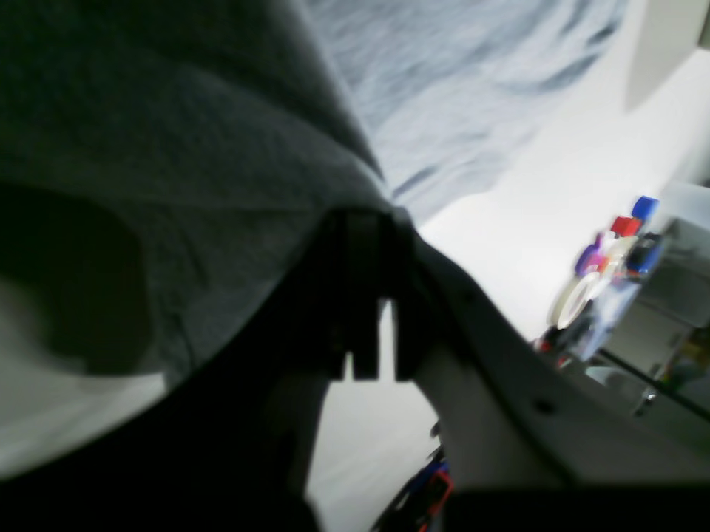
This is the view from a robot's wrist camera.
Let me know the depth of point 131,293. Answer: In this image, the depth of point 131,293 is roughly 16.4 cm.
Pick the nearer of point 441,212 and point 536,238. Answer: In this photo, of point 441,212 and point 536,238, the one closer to the camera is point 441,212.
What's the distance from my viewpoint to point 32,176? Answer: From the viewpoint of this photo, point 32,176 is 12.4 cm away.
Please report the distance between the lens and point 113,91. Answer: From the lens, point 113,91 is about 12.1 cm away.
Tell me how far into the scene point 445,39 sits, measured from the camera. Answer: Measured from the camera, point 445,39 is 21.1 cm away.
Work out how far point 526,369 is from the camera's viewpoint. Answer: From the viewpoint of this photo, point 526,369 is 6.2 cm away.
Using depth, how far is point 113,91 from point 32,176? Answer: The straight-line distance between point 113,91 and point 32,176 is 3.5 cm.
